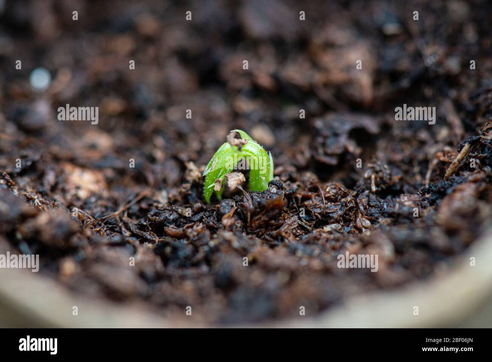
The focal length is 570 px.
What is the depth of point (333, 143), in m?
0.11
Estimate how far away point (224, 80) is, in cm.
13.0
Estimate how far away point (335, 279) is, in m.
0.08
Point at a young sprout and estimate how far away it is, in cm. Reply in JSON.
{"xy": [232, 160], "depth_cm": 9.6}
